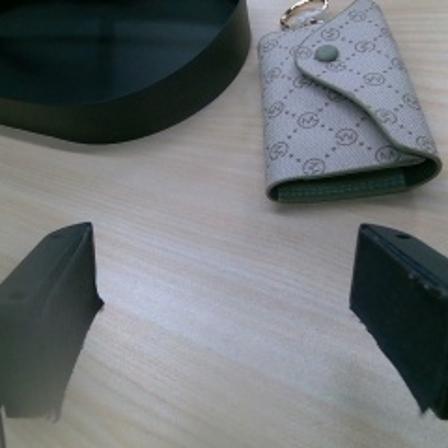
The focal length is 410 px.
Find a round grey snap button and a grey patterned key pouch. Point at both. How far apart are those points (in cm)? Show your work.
Round grey snap button: pixel (327, 51), depth ≈ 18.0 cm
Grey patterned key pouch: pixel (350, 140), depth ≈ 16.0 cm
Offset in the image plane ≈ 4.4 cm
Depth offset = 18.0 − 16.0 = 2.0 cm
Distance = √(offset in the image plane² + depth offset²) = √(4.4² + 2.0²) = 4.8 cm
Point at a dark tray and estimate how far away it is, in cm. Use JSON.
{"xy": [79, 70], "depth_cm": 28.0}
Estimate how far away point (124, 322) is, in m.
0.166
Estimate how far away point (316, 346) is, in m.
0.141
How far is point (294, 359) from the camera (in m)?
0.140
